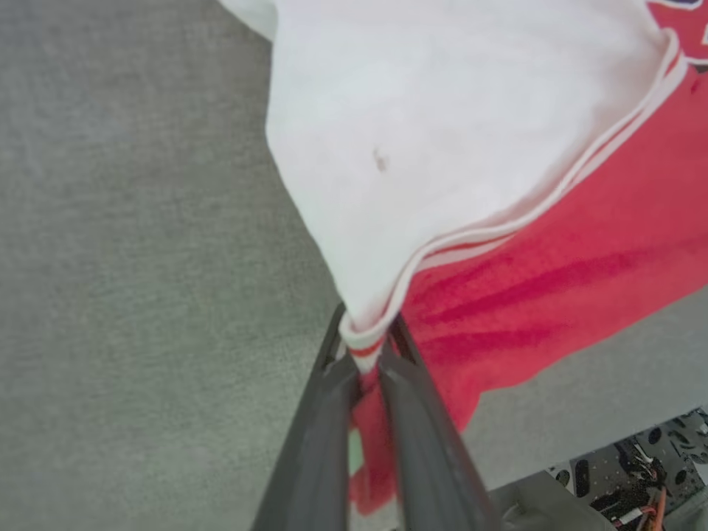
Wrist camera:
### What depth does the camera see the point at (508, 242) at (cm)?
about 12.5cm

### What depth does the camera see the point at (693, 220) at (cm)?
about 14.2cm

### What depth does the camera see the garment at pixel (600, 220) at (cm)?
about 13.2cm

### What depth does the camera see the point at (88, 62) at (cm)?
about 11.1cm

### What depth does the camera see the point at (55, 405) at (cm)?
about 12.9cm

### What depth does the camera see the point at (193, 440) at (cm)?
about 13.8cm

